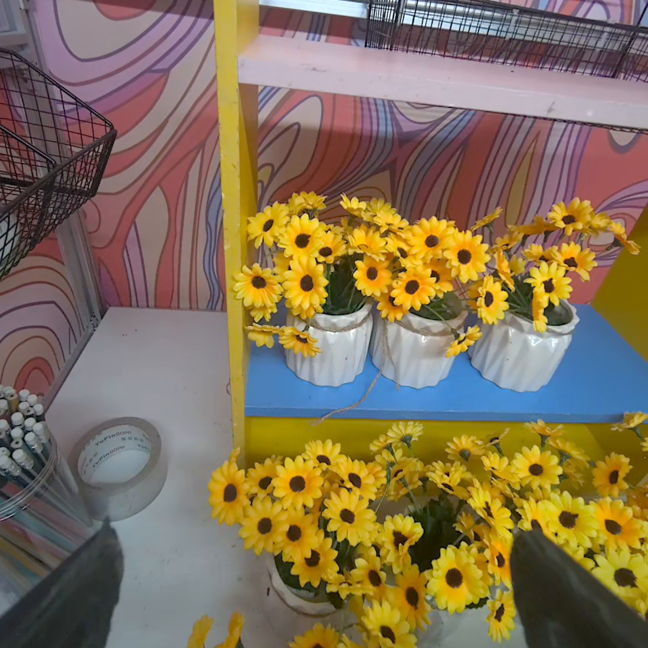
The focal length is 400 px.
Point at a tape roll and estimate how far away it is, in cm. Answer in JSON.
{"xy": [116, 464], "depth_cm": 47.9}
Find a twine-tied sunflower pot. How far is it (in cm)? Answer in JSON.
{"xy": [340, 334], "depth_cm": 37.0}
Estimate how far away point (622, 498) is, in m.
0.349
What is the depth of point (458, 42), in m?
0.540
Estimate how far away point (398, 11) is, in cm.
49.2
